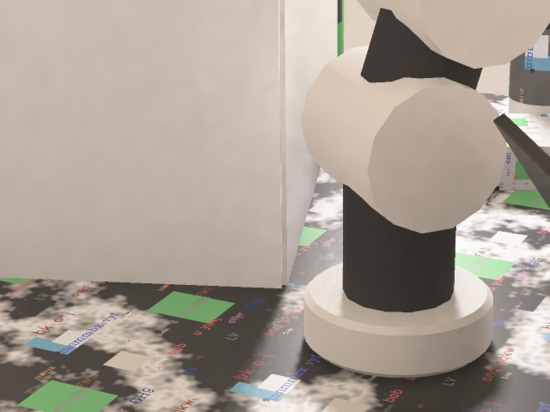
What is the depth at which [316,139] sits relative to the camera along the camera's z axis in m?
0.987

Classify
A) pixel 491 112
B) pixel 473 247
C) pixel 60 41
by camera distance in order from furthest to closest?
pixel 473 247 → pixel 60 41 → pixel 491 112

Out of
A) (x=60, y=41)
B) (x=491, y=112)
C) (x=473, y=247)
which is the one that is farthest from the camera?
(x=473, y=247)

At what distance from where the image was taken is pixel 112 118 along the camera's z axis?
107.6 cm

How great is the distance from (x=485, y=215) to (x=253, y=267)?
0.230 m

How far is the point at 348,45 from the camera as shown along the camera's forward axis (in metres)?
5.317

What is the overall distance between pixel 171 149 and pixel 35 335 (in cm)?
15.9

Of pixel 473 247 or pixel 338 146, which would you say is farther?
pixel 473 247

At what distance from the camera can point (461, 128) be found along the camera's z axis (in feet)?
3.059

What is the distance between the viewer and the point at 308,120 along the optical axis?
99.6 centimetres

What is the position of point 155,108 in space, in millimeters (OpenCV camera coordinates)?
(-82, -67, 1070)

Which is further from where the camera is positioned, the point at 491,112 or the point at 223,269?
the point at 223,269

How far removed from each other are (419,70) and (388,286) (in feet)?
0.458

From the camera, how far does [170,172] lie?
1.085 m

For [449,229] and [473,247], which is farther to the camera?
[473,247]

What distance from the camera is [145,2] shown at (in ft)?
3.425

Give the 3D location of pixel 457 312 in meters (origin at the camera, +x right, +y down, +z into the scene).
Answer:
(0.115, 0.067, 0.982)

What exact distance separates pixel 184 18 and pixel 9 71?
0.130 metres

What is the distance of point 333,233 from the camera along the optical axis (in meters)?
1.204

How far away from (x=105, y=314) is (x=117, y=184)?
0.308ft

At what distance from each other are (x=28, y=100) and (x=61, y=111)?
0.078ft

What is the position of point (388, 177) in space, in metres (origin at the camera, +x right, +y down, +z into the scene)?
(0.068, -0.017, 0.925)

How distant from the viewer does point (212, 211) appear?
1.092 metres
